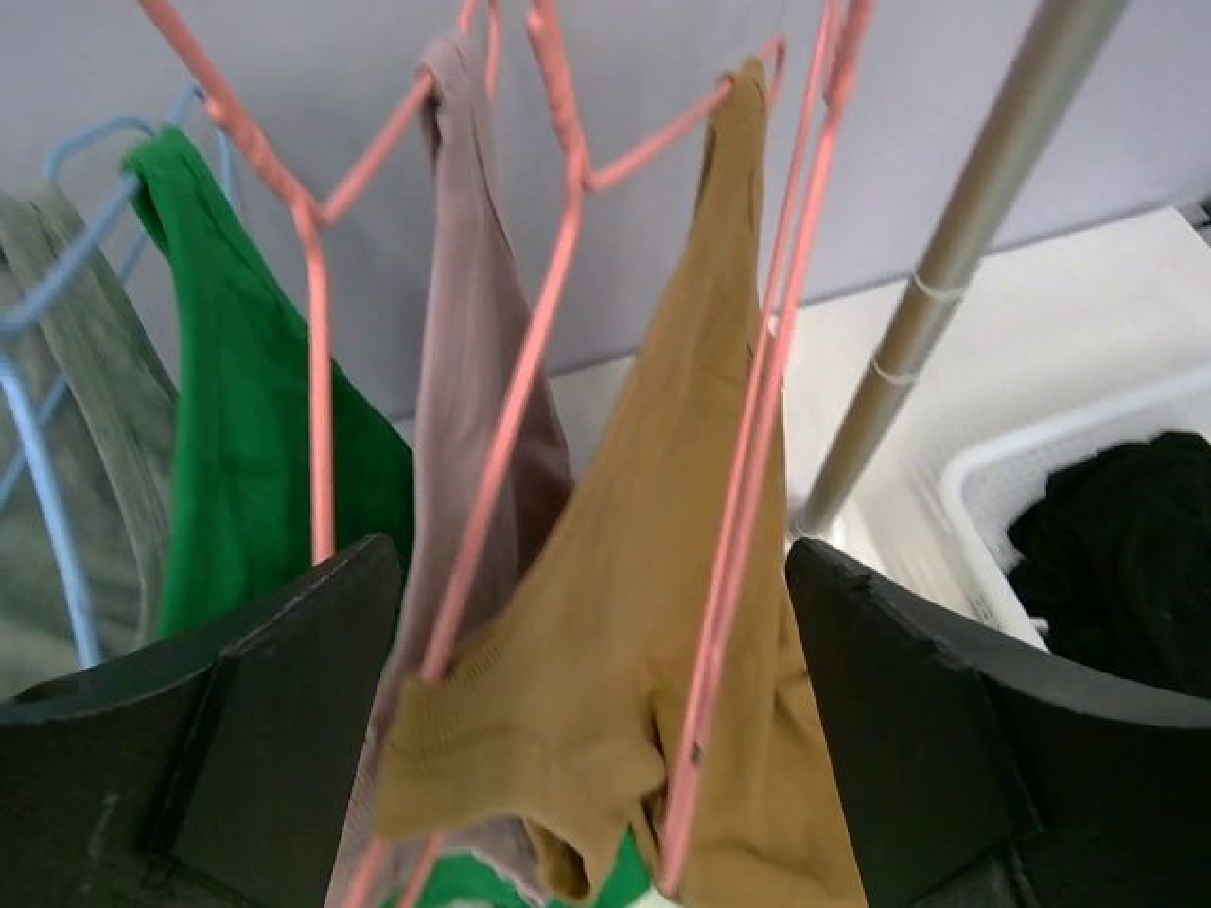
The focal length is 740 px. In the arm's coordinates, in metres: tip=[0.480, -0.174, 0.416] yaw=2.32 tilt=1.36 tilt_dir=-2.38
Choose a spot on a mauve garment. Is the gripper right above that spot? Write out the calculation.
Mauve garment: pixel (473, 379)
Going straight down, the gripper lands at: (611, 729)
Offset right in the image ≈ -0.050 m
Offset up in the image ≈ 0.099 m
Image right, in the arm's axes = (cos(yaw), sin(yaw)) = (cos(2.32), sin(2.32)) = (-0.681, 0.732)
Image up, in the arm's axes = (-sin(yaw), cos(yaw)) = (-0.732, -0.681)
Move = offset right × image right + offset up × image up = -0.050 × (-0.681, 0.732) + 0.099 × (-0.732, -0.681) = (-0.038, -0.104) m
Goal = tip + move = (0.480, -0.174) + (-0.038, -0.104) = (0.442, -0.278) m
Length of the move = √((-0.038)² + (-0.104)²) = 0.111 m
Lined up (within 0.02 m)? 0.111 ≥ 0.02, so no
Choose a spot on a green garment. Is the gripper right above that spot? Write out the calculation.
Green garment: pixel (248, 419)
Going straight down, the gripper lands at: (611, 729)
Offset right in the image ≈ -0.130 m
Offset up in the image ≈ 0.082 m
Image right, in the arm's axes = (cos(yaw), sin(yaw)) = (cos(2.32), sin(2.32)) = (-0.681, 0.732)
Image up, in the arm's axes = (-sin(yaw), cos(yaw)) = (-0.732, -0.681)
Move = offset right × image right + offset up × image up = -0.130 × (-0.681, 0.732) + 0.082 × (-0.732, -0.681) = (0.029, -0.151) m
Goal = tip + move = (0.480, -0.174) + (0.029, -0.151) = (0.509, -0.325) m
Length of the move = √(0.029² + (-0.151)²) = 0.154 m
Lined up (within 0.02 m)? 0.154 ≥ 0.02, so no
